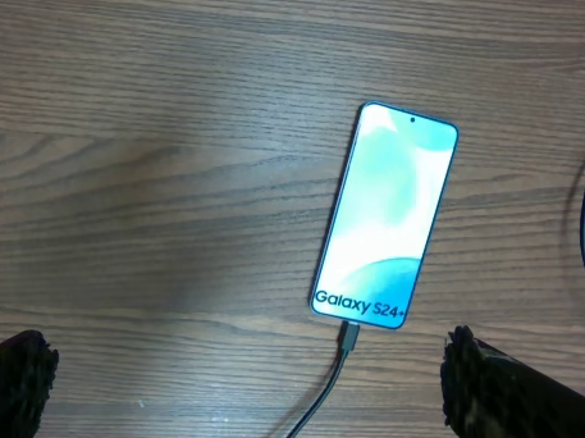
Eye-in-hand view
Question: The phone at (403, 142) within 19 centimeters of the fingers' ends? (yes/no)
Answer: no

